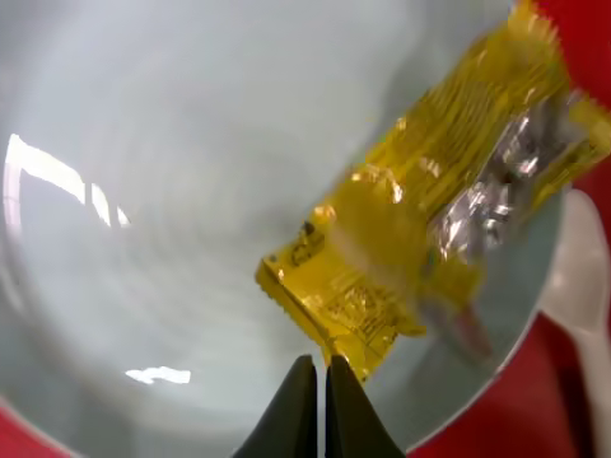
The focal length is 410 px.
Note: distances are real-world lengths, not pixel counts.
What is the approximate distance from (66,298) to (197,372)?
0.048 metres

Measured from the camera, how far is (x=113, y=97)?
12.6cm

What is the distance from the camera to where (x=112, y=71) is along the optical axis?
0.406 feet

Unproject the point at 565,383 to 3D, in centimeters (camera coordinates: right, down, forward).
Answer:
(10.4, 6.2, 15.9)

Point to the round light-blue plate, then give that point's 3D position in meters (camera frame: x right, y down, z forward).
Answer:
(147, 191), at (-0.049, -0.012, 0.132)

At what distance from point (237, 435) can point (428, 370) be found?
0.229 ft

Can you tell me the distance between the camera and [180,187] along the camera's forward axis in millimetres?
132

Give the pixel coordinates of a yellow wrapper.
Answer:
[428,242]

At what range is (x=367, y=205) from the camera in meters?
0.124

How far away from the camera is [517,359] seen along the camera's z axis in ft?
0.509

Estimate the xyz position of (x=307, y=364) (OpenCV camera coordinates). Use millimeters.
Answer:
(0, 28, 86)

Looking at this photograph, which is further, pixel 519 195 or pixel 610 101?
pixel 610 101

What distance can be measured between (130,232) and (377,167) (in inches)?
3.15

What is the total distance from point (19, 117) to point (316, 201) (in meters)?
0.090

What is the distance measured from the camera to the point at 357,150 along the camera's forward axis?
0.135 metres

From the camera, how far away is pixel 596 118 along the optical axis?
0.114 m

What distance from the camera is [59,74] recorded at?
0.400 ft
